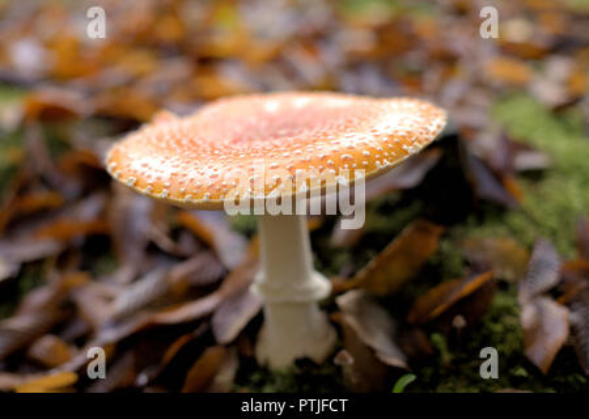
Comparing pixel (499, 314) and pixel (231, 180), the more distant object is pixel (499, 314).
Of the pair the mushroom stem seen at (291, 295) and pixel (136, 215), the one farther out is pixel (136, 215).
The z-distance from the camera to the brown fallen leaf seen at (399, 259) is 35.3cm.
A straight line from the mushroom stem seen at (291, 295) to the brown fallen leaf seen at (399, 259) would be 5.3cm long.
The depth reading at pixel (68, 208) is 42.6cm.
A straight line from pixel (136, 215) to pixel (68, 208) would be 4.8cm long.
